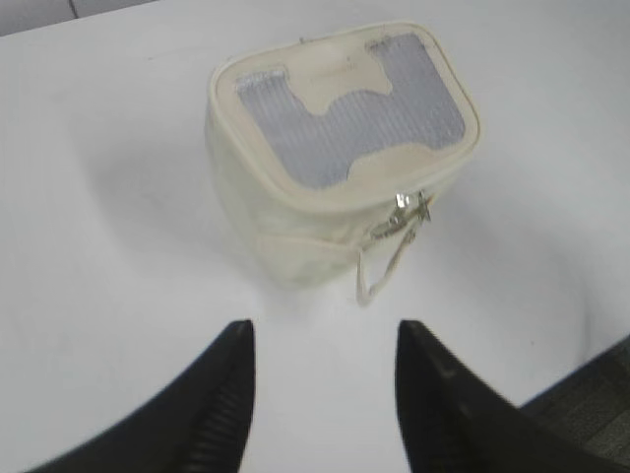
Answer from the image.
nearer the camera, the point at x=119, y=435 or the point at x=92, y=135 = point at x=119, y=435
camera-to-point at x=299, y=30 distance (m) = 0.582
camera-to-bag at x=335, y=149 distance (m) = 0.335
